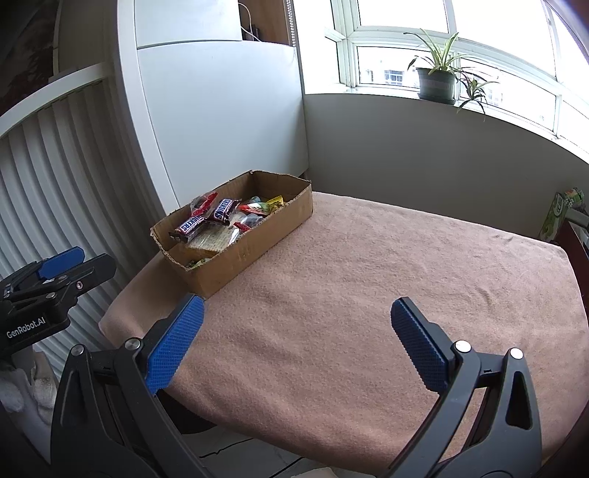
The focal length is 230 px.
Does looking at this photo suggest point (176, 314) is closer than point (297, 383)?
Yes

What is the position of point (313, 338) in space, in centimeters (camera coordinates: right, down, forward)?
(1.9, 11.6, 22.8)

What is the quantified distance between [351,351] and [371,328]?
0.037m

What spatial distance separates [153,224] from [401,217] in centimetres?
53.7

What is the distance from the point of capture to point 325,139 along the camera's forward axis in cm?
83.8

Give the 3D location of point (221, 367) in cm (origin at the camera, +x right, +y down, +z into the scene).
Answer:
(-8.1, 14.6, 20.4)

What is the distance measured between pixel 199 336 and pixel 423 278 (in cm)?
30.2

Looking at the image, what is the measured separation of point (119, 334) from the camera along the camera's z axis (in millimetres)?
229

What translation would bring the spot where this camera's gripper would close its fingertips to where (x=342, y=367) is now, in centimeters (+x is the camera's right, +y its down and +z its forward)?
(4.6, 10.1, 6.8)

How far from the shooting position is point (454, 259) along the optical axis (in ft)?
0.943

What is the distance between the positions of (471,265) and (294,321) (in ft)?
0.917

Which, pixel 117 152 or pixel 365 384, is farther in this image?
pixel 117 152

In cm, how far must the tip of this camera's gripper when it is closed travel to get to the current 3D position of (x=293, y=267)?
19.2

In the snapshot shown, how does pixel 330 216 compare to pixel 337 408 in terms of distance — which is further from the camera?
pixel 330 216

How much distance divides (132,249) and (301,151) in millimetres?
689

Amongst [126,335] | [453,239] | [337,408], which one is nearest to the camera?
[337,408]

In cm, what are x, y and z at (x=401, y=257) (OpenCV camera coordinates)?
(15.6, 3.8, 31.1)

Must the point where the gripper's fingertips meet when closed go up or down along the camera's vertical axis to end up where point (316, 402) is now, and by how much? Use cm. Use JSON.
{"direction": "down", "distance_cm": 12.5}

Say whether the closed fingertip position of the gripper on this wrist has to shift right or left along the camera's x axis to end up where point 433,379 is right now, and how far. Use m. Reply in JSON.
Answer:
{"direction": "right", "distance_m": 0.049}

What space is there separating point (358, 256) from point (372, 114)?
2.012 feet

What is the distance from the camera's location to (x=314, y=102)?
29.98 inches

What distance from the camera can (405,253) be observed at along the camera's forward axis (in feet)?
1.034

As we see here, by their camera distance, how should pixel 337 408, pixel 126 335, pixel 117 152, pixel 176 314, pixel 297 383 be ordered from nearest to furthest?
pixel 176 314 → pixel 337 408 → pixel 297 383 → pixel 126 335 → pixel 117 152

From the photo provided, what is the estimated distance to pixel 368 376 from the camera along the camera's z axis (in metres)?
0.184

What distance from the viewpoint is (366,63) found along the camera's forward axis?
45.33 inches

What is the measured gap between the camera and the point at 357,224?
0.383 meters

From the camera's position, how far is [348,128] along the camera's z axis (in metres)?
0.770
